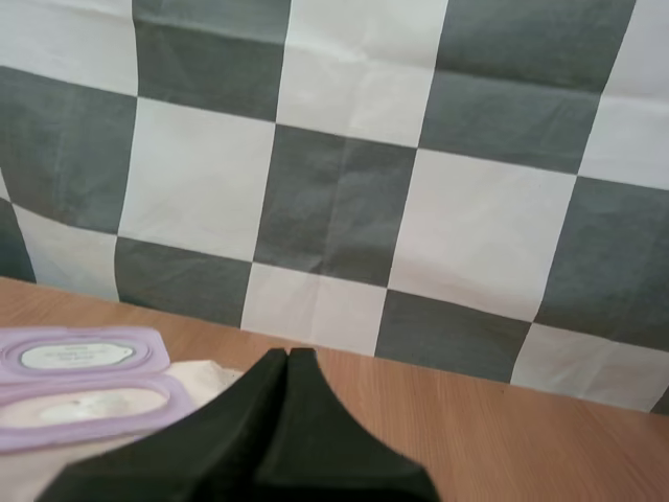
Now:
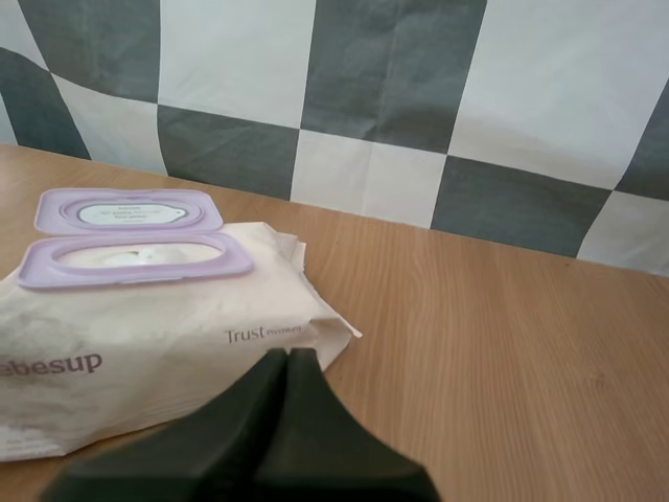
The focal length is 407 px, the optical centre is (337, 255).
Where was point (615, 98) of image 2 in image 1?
[523, 246]
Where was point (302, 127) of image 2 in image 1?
[255, 260]
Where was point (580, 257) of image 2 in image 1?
[513, 383]
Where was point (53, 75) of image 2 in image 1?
[14, 205]
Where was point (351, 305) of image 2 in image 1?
hidden
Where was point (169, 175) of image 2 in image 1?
[121, 300]
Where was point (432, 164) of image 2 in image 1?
[374, 296]
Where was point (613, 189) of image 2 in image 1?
[532, 322]
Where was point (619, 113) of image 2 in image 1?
[528, 258]
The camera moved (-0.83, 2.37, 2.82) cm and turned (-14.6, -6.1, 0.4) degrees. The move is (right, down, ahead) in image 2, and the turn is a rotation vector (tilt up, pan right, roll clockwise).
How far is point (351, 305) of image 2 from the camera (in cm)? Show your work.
Match in image 1: hidden, so can't triangulate
Depth by eye: about 31.9 cm
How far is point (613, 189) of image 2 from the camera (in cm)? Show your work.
Match in image 1: (532, 322)
Lens distortion: small
Corrected for the turn = (532, 322) rotated by (14.6, 6.1, -0.4) degrees = (586, 217)
Shift in y = 217 - 189 = 28 px
Pixels from centre = 217 - 255 = -38 px
Depth = (focal length * move down - pixels from centre * move ahead) / shift = (407 * 2.37 - (-38) * 2.82) / 28 = (964.59 - (-107.16)) / 28 = 1071.75 / 28 = 38.3 cm
